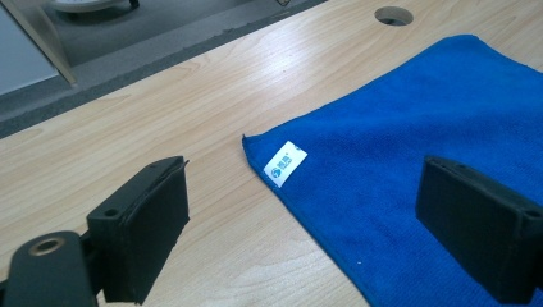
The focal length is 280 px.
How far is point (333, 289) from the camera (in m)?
0.18
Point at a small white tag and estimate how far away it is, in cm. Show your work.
Pixel: (288, 156)
Endpoints: (271, 178), (297, 147)
Size in the image = √((297 − 271)² + (178 − 147)²) = 40 px
Physical size ≈ 3.4 cm
Depth = focal length × physical size ÷ size in the image = 280 × 3.4 ÷ 40 = 23.8 cm
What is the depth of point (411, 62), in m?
0.30
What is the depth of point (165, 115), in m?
0.27
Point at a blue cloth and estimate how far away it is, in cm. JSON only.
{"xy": [453, 106], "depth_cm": 26.1}
